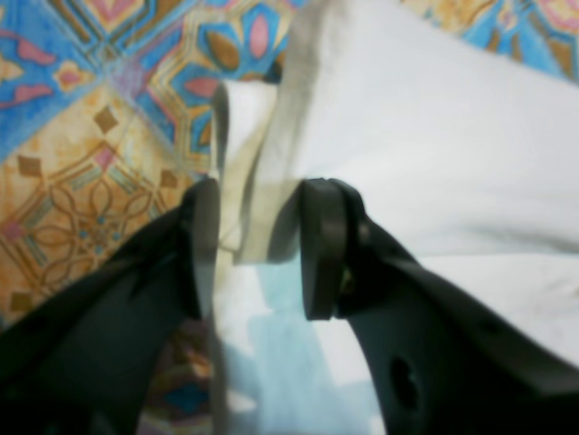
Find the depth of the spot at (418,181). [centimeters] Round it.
14
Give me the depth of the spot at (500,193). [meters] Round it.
0.14
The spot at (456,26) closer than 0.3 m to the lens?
Yep
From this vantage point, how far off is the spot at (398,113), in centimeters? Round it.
14
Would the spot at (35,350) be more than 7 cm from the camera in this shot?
Nope
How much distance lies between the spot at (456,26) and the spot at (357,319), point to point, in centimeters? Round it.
16
